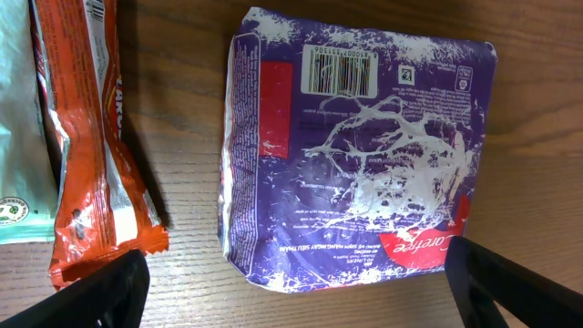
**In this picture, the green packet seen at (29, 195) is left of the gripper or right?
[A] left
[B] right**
A

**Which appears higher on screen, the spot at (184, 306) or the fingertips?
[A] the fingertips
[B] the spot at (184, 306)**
A

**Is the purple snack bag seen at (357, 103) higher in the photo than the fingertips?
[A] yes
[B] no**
A

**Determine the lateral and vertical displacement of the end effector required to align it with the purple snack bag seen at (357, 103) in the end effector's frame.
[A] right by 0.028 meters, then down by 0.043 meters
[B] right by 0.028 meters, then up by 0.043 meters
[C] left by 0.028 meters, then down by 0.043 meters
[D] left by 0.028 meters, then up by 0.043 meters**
B

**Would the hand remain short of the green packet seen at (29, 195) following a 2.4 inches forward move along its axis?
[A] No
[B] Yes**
A

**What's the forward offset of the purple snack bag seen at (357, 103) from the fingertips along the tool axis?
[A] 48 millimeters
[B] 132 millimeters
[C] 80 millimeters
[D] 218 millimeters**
A

